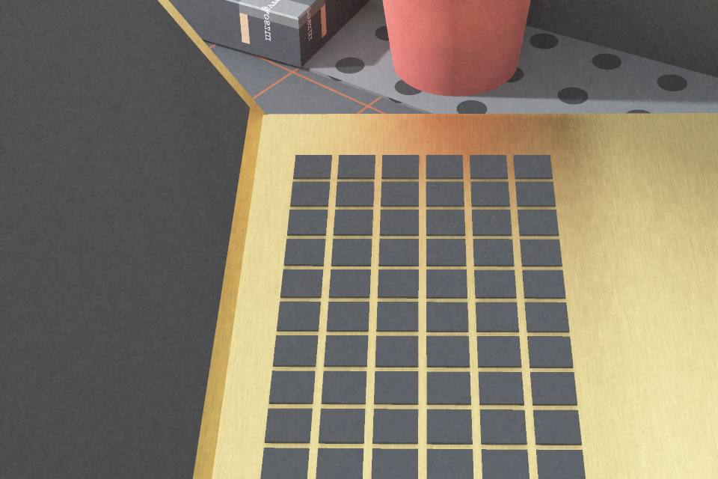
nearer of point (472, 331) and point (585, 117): point (472, 331)
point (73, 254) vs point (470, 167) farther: point (470, 167)
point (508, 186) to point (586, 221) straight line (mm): 38
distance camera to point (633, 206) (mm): 622
